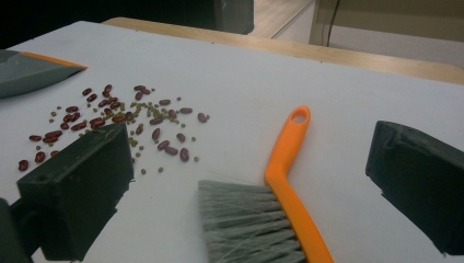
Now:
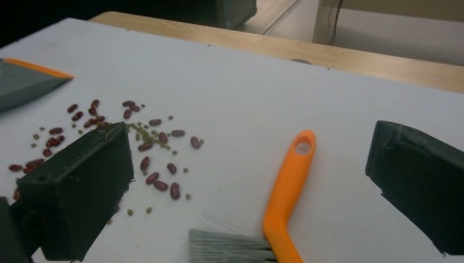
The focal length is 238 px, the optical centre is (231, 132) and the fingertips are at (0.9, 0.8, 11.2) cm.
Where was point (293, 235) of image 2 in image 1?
[292, 183]
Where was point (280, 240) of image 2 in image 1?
[280, 185]
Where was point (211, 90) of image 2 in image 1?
[216, 77]
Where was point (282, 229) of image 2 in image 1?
[282, 177]
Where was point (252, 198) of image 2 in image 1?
[254, 159]
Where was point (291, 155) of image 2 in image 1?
[288, 124]
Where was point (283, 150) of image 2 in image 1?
[282, 122]
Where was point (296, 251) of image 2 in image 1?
[294, 193]
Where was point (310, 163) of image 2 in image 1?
[305, 130]
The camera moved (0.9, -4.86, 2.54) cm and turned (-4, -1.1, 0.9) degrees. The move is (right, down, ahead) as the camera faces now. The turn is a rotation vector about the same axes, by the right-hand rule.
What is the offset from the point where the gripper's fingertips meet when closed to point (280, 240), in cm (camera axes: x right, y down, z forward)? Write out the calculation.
Match in image 1: (280, 185)
Lens distortion: small
Without the rotation = (280, 185) rotated by (4, 1.1, -0.9) degrees = (285, 167)
Parallax in y = 167 - 240 = -73 px
Pixels from centre = 167 - 132 = 35 px
Depth = (focal length * move down - pixels from centre * move ahead) / parallax = (238 * (-4.86) - 35 * 2.54) / (-73) = (-1156.68 - 88.9) / (-73) = -1245.58 / (-73) = 17.1 cm
Right of the camera = (x - centre x) * depth / focal length = (280 - 231) * 17.1 / 238 = 3.5 cm
Down from the camera = (y - centre y) * depth / focal length = (240 - 132) * 17.1 / 238 = 7.8 cm
Offset = (right, down, depth) - fingertips = (3.5, 7.8, 17.1) - (0.9, 0.8, 11.2) = (2.6, 7.0, 5.9) cm
Between the fingers? no
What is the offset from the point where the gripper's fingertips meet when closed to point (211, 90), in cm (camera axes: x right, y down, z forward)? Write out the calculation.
Match in image 1: (216, 77)
Lens distortion: small
Without the rotation = (216, 77) rotated by (4, 1.1, -0.9) degrees = (219, 59)
Parallax in y = 59 - 90 = -31 px
Pixels from centre = 59 - 132 = -73 px
Depth = (focal length * move down - pixels from centre * move ahead) / parallax = (238 * (-4.86) - (-73) * 2.54) / (-31) = (-1156.68 - (-185.42)) / (-31) = -971.26 / (-31) = 31.3 cm
Right of the camera ~ -2.5 cm
Down from the camera ~ -5.5 cm
Offset = (right, down, depth) - fingertips = (-2.5, -5.5, 31.3) - (0.9, 0.8, 11.2) = (-3.4, -6.3, 20.1) cm
Between the fingers? no
